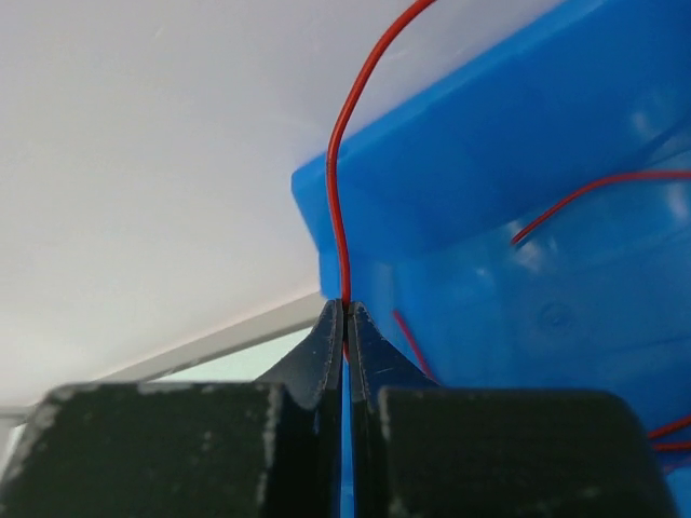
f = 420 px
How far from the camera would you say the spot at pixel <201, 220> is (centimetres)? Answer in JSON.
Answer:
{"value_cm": 25.1}
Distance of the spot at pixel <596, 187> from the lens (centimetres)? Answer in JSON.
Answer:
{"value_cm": 21.7}
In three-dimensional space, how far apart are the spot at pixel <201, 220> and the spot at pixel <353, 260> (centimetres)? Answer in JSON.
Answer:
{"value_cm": 9.5}
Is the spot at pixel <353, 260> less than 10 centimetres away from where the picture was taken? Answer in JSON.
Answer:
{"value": false}
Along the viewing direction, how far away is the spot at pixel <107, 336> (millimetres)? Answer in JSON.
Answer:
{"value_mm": 421}
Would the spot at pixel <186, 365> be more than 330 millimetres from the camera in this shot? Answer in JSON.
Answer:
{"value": true}
